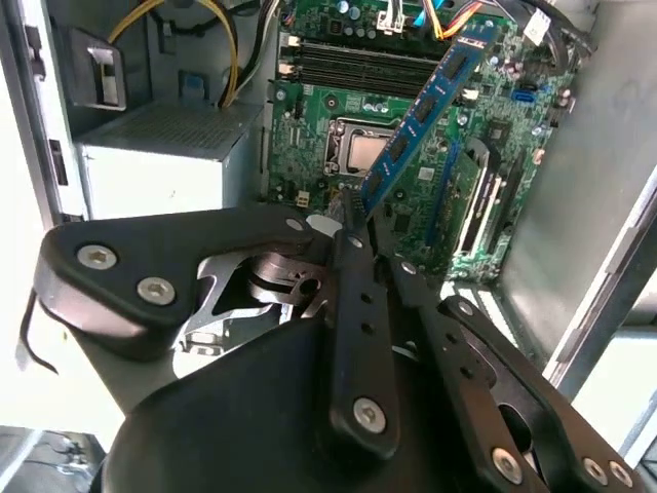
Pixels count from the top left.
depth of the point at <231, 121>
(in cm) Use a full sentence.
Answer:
The estimated depth of the point at <231, 121> from the camera is 30.3 centimetres.
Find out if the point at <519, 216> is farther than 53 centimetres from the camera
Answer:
Nope.
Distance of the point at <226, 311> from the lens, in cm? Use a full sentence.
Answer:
The point at <226, 311> sits 10.4 centimetres from the camera.
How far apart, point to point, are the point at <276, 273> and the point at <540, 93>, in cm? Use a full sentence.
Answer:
The direct distance between the point at <276, 273> and the point at <540, 93> works out to 32.2 centimetres.
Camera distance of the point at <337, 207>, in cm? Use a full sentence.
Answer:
The point at <337, 207> has a depth from the camera of 15.6 centimetres.
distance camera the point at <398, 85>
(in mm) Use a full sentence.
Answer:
The estimated depth of the point at <398, 85> from the camera is 333 millimetres.
